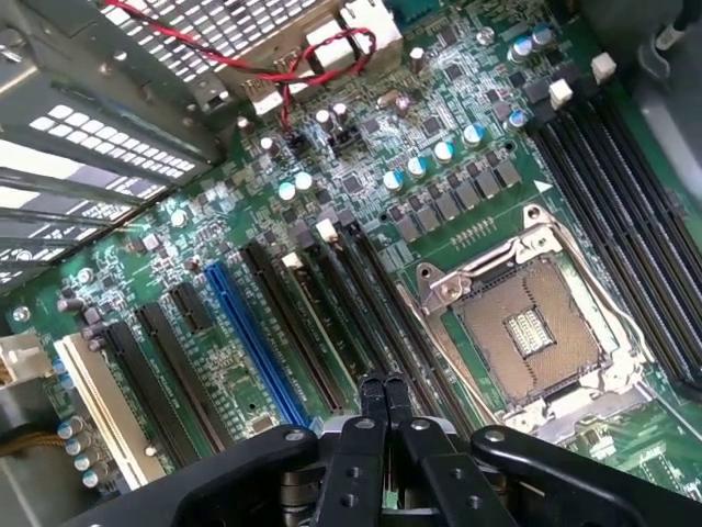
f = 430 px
The camera is separated from the open processor socket at 531,335 by 19.9 cm.
The front-to-back separation from the spot at 542,509 back to the spot at 335,367 is 11.8 cm.
By my estimate, the spot at 236,356 is 21.5 cm from the camera.
Measured from the camera, the spot at 626,505 is 7.5 cm away.
In this image, the depth of the spot at 568,127 is roughly 19.3 cm.
The distance from the camera to the spot at 637,114 is 19.3 cm.
Seen from the camera, the spot at 679,181 lies at a depth of 19.2 cm.
